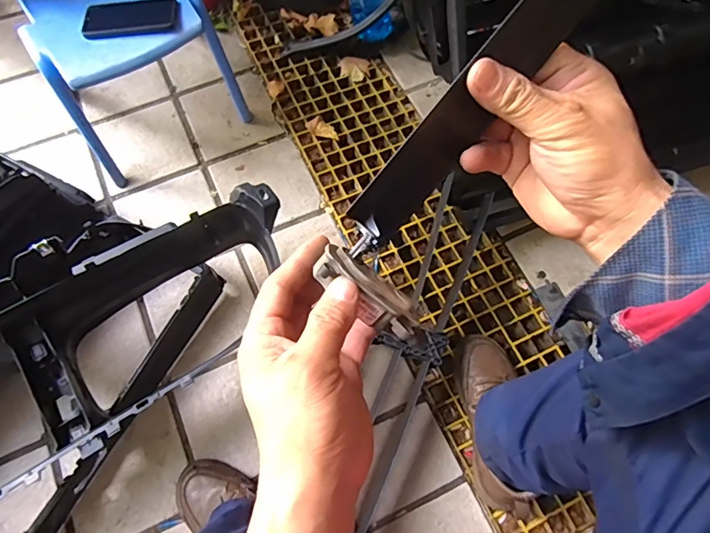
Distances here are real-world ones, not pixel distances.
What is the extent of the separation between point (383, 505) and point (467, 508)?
145 mm

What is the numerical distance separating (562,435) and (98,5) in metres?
1.00

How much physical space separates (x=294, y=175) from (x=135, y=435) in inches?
23.70

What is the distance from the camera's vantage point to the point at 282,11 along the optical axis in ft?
3.90

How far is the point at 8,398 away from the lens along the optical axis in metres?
0.83

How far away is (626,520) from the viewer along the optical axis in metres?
0.42

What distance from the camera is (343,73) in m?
1.15

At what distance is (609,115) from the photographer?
277 millimetres

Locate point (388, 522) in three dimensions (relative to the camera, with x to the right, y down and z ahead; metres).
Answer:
(0.054, 0.429, 0.806)

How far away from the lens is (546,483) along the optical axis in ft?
2.03

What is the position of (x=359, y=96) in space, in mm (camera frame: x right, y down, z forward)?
(8, -418, 1140)

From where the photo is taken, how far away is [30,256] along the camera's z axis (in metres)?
0.66

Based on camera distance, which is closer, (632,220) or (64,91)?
(632,220)

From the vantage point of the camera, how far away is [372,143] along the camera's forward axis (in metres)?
1.08

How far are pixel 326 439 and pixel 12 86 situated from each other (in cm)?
128.8

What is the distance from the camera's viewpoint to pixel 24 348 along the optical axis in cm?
68.1

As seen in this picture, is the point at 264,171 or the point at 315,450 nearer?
the point at 315,450

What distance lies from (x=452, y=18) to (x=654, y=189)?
0.57 m

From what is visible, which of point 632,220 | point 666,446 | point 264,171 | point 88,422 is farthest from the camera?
point 264,171

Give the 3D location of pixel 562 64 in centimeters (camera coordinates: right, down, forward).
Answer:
(13.1, -12.9, 30.2)

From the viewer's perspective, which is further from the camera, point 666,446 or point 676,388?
point 666,446

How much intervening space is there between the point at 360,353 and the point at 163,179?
0.84 meters

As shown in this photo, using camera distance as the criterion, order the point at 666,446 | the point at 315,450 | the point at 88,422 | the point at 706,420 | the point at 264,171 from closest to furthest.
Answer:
the point at 315,450
the point at 706,420
the point at 666,446
the point at 88,422
the point at 264,171
